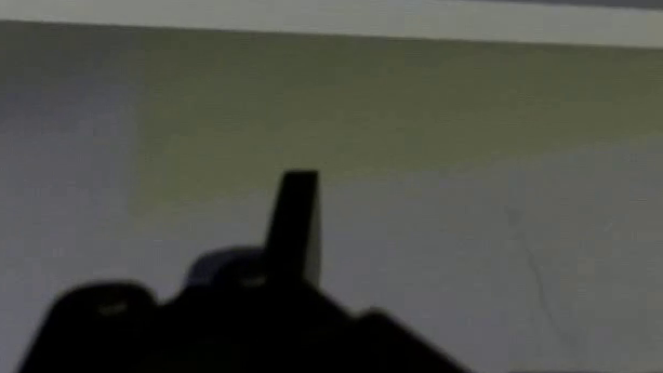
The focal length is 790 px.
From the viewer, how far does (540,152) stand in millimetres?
414

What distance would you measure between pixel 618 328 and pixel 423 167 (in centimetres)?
12.1

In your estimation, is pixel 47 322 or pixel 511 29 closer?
pixel 47 322

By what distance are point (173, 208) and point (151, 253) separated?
2.7cm

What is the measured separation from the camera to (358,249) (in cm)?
36.9

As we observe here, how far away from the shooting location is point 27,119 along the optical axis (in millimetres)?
435

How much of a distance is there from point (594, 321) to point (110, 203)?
231 millimetres

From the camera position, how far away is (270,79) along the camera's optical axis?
1.463 ft

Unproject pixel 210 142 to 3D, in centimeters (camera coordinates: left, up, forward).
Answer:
(6.2, 2.3, 41.4)

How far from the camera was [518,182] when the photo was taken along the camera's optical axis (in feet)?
1.311

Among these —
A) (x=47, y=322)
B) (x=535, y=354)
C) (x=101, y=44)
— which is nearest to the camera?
(x=47, y=322)

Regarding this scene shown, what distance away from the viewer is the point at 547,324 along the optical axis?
0.345 metres

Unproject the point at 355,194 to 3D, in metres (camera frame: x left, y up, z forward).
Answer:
(-0.012, -0.003, 0.390)

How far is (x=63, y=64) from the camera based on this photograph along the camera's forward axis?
464 mm

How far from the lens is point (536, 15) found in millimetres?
353

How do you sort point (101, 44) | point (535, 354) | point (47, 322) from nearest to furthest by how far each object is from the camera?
point (47, 322) → point (535, 354) → point (101, 44)

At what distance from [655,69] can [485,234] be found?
17.0 centimetres

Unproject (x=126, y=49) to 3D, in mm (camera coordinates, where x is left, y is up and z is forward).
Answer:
(121, 82, 472)

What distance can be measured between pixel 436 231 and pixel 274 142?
9.7cm

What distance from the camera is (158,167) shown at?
0.405m

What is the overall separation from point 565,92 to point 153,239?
0.782 ft

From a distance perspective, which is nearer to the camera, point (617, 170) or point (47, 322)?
point (47, 322)
